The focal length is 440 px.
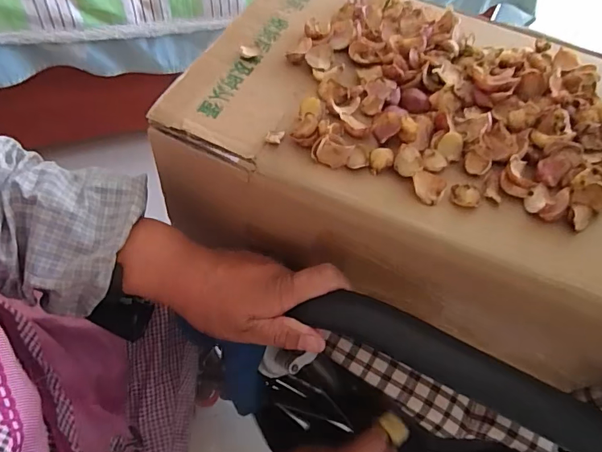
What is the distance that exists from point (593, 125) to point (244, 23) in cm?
29.1

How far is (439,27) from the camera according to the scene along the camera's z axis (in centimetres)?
42.0

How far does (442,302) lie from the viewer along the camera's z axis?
0.343m

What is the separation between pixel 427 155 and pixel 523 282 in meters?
0.107

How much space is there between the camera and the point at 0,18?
72.9cm

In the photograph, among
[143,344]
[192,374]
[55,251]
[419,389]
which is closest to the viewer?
[55,251]

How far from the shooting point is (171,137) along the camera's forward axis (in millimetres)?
325

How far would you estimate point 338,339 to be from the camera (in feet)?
1.374

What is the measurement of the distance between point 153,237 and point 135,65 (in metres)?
0.718

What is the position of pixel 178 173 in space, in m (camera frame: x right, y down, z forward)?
(-0.099, -0.041, 0.359)

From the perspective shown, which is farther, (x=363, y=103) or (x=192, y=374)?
(x=192, y=374)

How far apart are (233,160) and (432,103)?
0.545ft

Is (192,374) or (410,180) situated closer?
(410,180)

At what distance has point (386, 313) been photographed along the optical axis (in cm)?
30.7

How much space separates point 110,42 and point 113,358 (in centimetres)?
64.3

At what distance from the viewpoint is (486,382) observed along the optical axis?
0.281m

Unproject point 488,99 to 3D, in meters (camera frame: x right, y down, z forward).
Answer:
(0.144, -0.096, 0.371)

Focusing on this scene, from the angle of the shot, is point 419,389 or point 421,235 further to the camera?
point 419,389

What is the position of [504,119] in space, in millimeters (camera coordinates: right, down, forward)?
(154, -79, 364)

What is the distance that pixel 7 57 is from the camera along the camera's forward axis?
77.6 centimetres

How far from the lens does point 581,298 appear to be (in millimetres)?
285

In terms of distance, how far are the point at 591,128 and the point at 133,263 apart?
1.146 ft

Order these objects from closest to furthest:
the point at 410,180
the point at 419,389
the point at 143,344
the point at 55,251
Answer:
the point at 55,251
the point at 410,180
the point at 419,389
the point at 143,344
